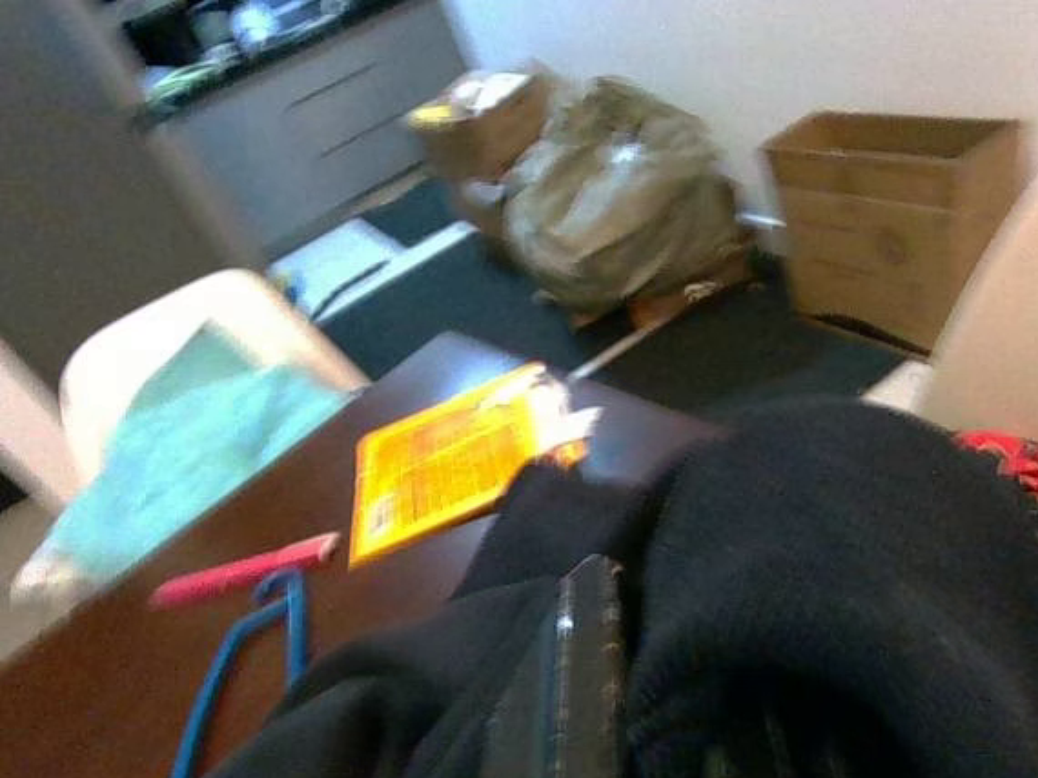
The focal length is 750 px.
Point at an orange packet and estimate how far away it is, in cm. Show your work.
Position in the image: (452, 460)
Opposite edges: (354, 505), (570, 408)
Span in the image = √((570 − 354)² + (505 − 408)²) = 237 px
True span ≈ 15.1 cm
Distance = focal length × true span / span in the image = 750 × 15.1 / 237 = 47.8 cm
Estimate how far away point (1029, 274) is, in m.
0.510
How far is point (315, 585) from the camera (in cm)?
42.7
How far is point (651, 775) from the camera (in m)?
0.073
